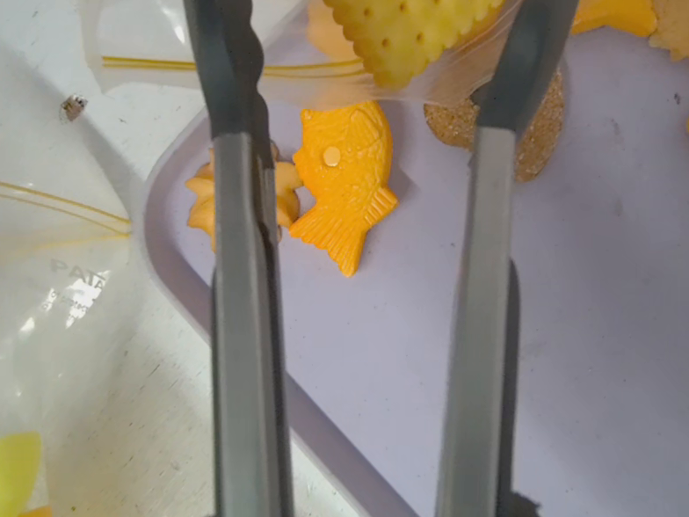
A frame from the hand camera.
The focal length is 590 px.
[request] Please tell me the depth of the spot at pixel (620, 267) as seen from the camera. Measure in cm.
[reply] Roughly 21.3 cm.
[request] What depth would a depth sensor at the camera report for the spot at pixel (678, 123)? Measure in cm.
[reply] Roughly 21.6 cm.
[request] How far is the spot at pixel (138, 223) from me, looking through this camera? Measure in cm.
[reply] Roughly 22.2 cm.
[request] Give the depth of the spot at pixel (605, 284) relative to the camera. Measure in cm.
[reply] Roughly 21.2 cm.
